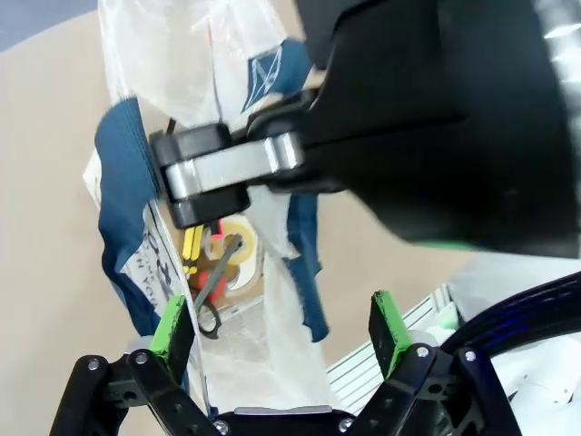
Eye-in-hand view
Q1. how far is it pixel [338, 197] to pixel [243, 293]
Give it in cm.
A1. Approx. 18.2 centimeters

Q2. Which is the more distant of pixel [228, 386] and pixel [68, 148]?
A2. Pixel [228, 386]

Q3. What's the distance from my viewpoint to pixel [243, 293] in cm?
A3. Approx. 39.9 centimeters

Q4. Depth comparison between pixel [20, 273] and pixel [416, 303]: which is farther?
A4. Pixel [416, 303]

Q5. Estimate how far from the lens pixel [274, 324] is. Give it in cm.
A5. Approx. 41.2 centimeters

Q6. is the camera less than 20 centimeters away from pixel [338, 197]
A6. Nope

